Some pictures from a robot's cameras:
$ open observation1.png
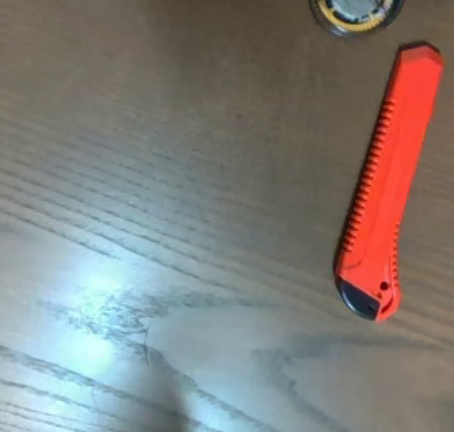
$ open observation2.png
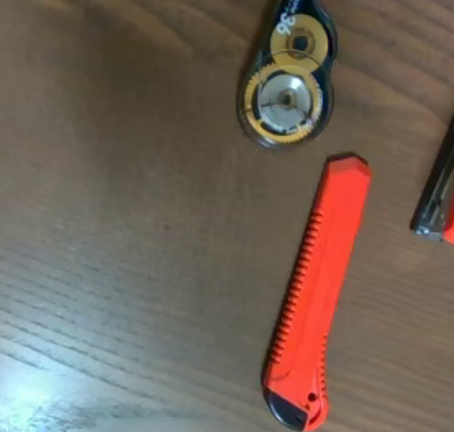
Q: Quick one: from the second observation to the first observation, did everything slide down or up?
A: up
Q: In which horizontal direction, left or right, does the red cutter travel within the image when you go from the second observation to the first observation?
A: right
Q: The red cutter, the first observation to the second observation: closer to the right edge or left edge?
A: left edge
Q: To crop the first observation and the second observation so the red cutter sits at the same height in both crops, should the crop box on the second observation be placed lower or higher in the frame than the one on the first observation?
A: lower
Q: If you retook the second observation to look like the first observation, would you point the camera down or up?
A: down
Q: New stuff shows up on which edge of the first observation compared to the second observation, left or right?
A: left
